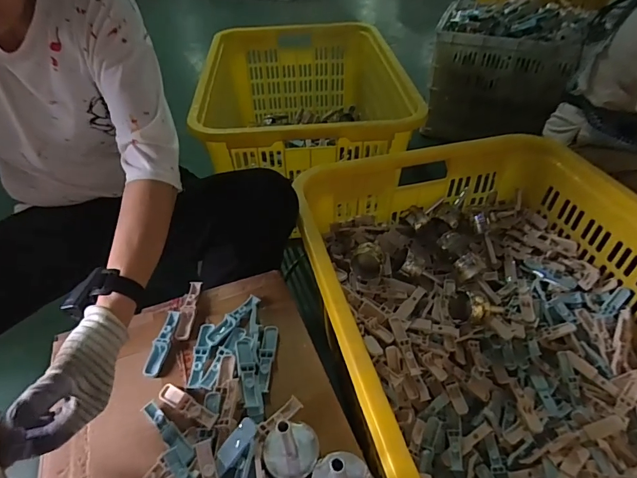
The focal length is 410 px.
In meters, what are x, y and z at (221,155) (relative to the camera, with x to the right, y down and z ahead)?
(-0.236, -0.201, 0.970)

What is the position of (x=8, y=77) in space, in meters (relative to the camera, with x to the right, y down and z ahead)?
(-0.469, -0.244, 0.599)

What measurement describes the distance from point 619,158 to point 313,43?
112.8 centimetres

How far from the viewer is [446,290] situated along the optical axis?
0.78 m

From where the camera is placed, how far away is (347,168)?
0.81 meters

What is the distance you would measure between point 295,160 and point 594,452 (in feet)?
2.62

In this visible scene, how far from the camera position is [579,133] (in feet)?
3.43

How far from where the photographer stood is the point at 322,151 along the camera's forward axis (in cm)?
99.5

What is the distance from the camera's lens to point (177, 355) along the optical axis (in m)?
0.56

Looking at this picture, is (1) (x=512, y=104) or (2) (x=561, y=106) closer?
(2) (x=561, y=106)

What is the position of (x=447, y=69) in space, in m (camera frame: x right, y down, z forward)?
(0.521, -0.687, 1.659)

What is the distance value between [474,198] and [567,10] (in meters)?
0.93

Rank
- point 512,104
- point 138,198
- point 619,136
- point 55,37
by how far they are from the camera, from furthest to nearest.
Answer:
point 512,104, point 619,136, point 55,37, point 138,198

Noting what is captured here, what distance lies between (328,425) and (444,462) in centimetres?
26.7

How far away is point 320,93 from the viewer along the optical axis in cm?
168.2

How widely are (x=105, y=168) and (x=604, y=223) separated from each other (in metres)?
0.95

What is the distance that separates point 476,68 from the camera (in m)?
1.58

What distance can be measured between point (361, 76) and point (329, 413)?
1.43m

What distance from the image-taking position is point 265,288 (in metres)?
0.63

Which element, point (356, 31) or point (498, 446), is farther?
point (356, 31)

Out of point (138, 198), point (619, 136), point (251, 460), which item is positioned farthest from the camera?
point (619, 136)

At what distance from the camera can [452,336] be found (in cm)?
70.0

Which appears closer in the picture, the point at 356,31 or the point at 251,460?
the point at 251,460
